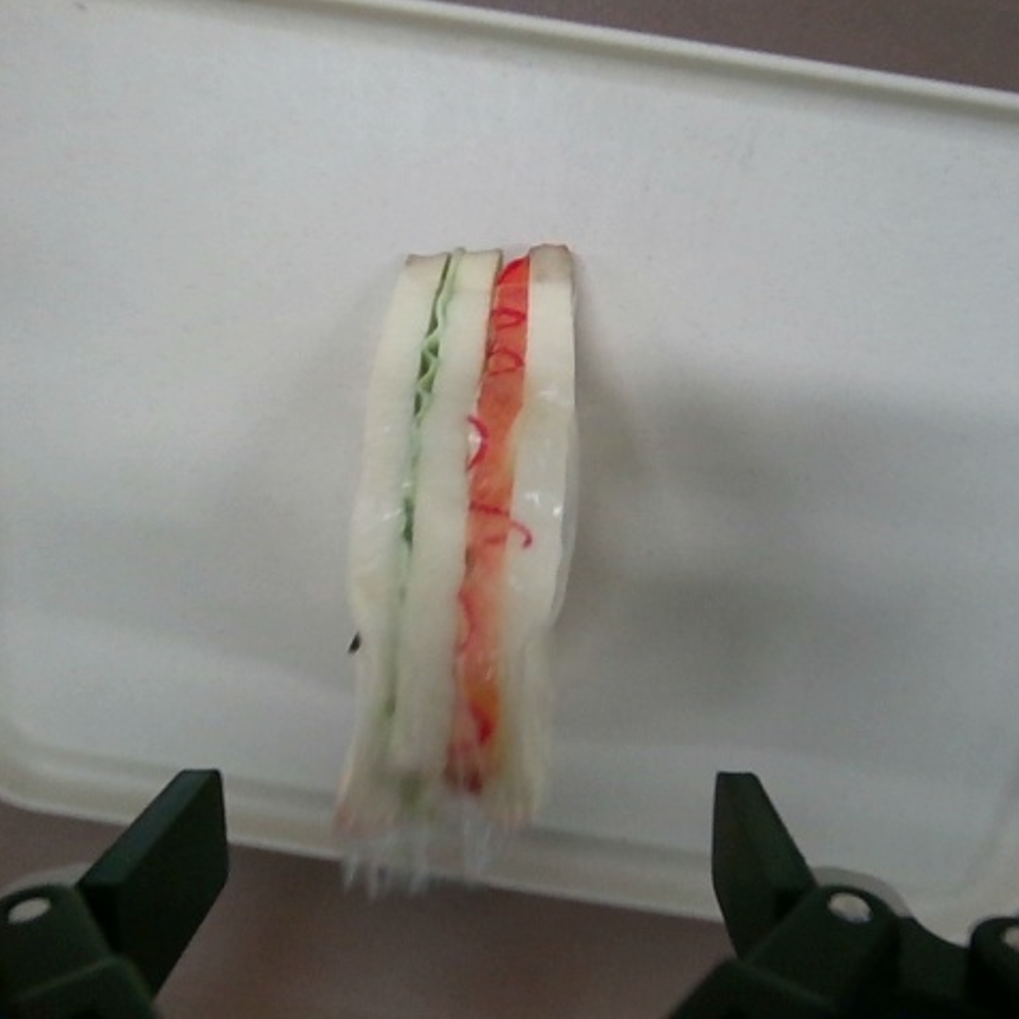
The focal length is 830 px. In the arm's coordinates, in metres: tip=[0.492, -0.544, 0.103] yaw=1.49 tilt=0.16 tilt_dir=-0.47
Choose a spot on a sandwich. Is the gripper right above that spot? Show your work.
Sandwich: at (462, 539)
Spot straight below the gripper: (484, 743)
Gap right in the image ≈ -0.007 m
Gap up in the image ≈ 0.038 m
Image right, in the arm's axes = (cos(yaw), sin(yaw)) = (cos(1.49), sin(1.49)) = (0.081, 0.997)
Image up, in the arm's axes = (-sin(yaw), cos(yaw)) = (-0.997, 0.081)
Move = gap right × image right + gap up × image up = -0.007 × (0.081, 0.997) + 0.038 × (-0.997, 0.081) = (-0.038, -0.004) m
Target = tip + move = (0.492, -0.544) + (-0.038, -0.004) = (0.454, -0.548) m
Length of the move = √((-0.038)² + (-0.004)²) = 0.038 m
Lined up (within 0.02 m)? 0.038 ≥ 0.02, so no
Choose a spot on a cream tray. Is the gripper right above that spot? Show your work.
Cream tray: at (874, 421)
Spot straight below the gripper: (484, 743)
Gap right in the image ≈ 0.104 m
Gap up in the image ≈ 0.052 m
Image right, in the arm's axes = (cos(yaw), sin(yaw)) = (cos(1.49), sin(1.49)) = (0.081, 0.997)
Image up, in the arm's axes = (-sin(yaw), cos(yaw)) = (-0.997, 0.081)
Move = gap right × image right + gap up × image up = 0.104 × (0.081, 0.997) + 0.052 × (-0.997, 0.081) = (-0.043, 0.108) m
Target = tip + move = (0.492, -0.544) + (-0.043, 0.108) = (0.449, -0.436) m
Length of the move = √((-0.043)² + 0.108²) = 0.116 m
Lined up (within 0.02 m)? 0.116 ≥ 0.02, so no
